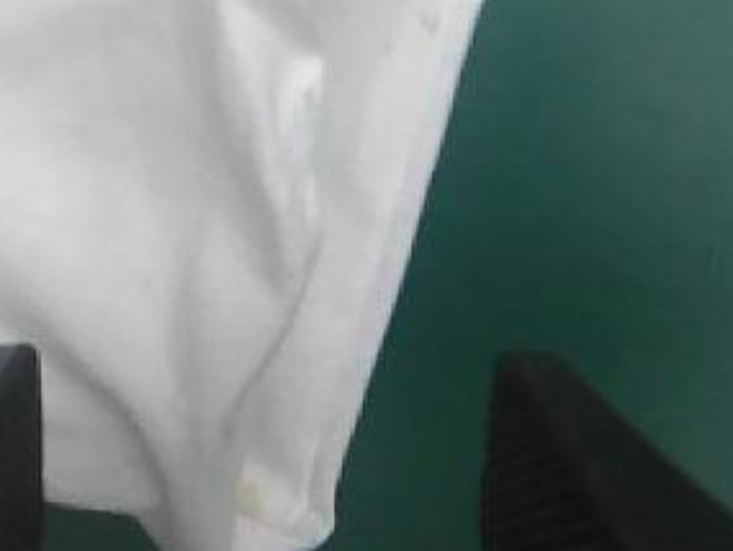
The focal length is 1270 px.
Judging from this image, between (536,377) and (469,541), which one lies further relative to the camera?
(469,541)

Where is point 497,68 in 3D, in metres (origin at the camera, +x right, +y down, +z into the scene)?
(0.018, -0.029, 0.176)

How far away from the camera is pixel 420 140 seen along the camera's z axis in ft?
0.583

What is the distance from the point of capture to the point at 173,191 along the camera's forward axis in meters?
0.167

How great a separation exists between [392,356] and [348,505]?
2.3cm

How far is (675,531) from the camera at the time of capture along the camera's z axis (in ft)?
0.302

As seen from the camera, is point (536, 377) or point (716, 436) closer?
point (536, 377)

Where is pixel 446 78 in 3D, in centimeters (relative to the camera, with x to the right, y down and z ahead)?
(1.1, -2.7, 17.5)

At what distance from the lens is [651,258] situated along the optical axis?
18.0 cm

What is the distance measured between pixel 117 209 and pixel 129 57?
0.021 metres

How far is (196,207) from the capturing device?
16.5 centimetres

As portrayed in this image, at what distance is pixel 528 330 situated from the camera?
0.184m

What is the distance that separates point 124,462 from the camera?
0.591 ft

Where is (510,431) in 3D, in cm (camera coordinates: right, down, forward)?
(1.2, 1.3, 11.5)

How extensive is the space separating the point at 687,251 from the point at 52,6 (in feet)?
0.307

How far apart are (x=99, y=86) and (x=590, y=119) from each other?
68 mm

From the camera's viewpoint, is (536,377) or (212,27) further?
(212,27)

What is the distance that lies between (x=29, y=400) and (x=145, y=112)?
6.4cm

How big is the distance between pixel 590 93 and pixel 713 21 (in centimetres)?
1.8

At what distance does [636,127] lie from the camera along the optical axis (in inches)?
6.95

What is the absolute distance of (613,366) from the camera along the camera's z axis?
184 mm
